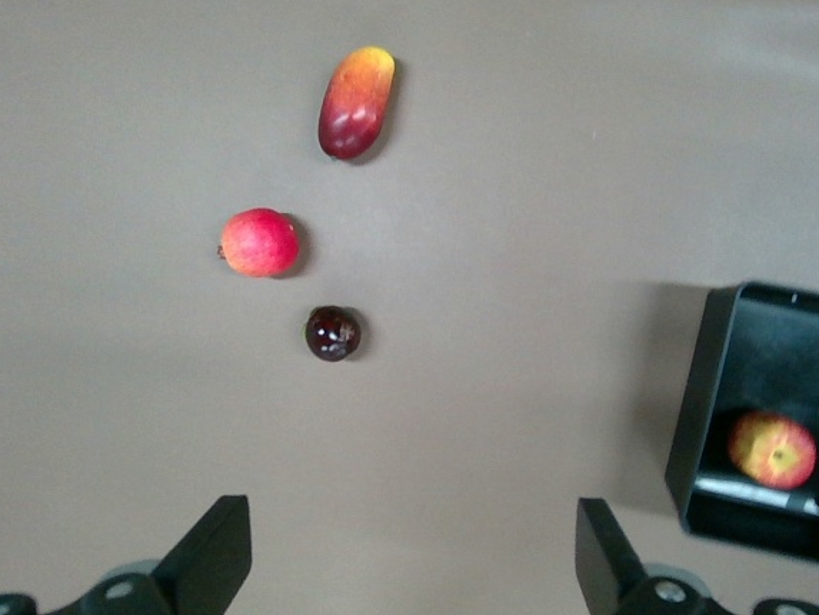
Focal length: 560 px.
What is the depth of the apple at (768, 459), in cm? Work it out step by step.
Real span ≈ 7.1 cm
Edge pixels: (759, 484), (786, 416)
Span in the image = √((786 − 759)² + (484 − 416)²) = 73 px
Depth = focal length × real span ÷ span in the image = 560 × 7.1 ÷ 73 = 54.5 cm
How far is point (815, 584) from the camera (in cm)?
59.8
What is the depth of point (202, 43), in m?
0.631
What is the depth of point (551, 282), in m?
0.603
